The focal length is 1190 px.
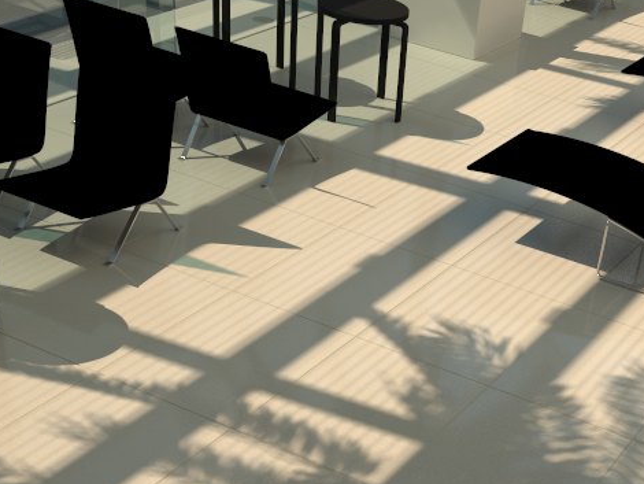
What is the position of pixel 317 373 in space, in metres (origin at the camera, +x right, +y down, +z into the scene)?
(-0.03, 0.67, 6.25)

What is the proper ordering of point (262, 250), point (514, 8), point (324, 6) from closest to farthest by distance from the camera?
point (262, 250) → point (324, 6) → point (514, 8)

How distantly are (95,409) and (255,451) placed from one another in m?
0.82

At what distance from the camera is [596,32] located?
12425 millimetres

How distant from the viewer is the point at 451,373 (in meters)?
6.33

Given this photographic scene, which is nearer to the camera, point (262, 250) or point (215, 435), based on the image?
point (215, 435)

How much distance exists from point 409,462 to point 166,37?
16.4ft

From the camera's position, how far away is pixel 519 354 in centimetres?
656

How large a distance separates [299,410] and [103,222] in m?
2.33

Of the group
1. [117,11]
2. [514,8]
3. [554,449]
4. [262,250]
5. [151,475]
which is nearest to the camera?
[151,475]

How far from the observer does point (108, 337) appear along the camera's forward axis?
6.45 metres

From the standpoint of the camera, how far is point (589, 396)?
6.20 metres

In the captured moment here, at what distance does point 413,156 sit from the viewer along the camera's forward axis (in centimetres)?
906

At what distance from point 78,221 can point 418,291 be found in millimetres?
2132

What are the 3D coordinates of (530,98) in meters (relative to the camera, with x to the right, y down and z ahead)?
(1.76, -1.18, 10.47)

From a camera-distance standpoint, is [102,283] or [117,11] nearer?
[102,283]

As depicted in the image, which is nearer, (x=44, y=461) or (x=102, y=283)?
(x=44, y=461)

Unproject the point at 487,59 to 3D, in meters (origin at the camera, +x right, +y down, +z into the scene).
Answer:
(1.50, -1.59, 11.31)

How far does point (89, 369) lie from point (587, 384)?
258 centimetres

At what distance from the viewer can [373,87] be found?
1038cm

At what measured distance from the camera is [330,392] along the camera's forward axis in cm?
609

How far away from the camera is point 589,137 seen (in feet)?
31.9

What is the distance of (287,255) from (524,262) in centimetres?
148
